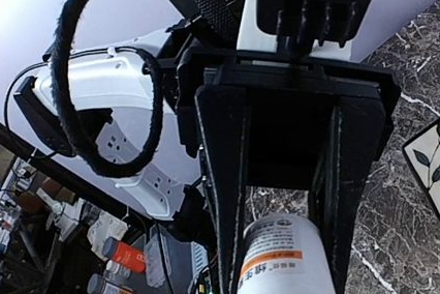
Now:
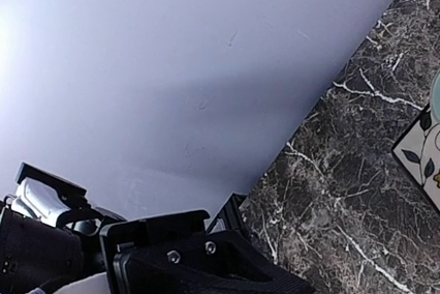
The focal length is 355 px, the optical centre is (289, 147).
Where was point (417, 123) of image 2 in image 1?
[434, 127]
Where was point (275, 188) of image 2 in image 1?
hidden
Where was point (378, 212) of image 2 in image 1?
[376, 206]
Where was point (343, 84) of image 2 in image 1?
hidden
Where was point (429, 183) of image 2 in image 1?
[434, 188]
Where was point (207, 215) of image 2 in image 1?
moved
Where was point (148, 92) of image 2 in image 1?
hidden
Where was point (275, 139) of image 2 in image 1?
hidden
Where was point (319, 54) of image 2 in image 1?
hidden
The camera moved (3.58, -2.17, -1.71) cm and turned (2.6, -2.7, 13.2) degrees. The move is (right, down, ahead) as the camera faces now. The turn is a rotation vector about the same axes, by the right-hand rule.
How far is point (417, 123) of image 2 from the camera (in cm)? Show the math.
In image 1: (434, 127)
Lens distortion: too large to triangulate
Depth: about 48.8 cm
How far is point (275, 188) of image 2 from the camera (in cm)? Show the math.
In image 1: hidden, so can't triangulate
Depth: about 72.1 cm
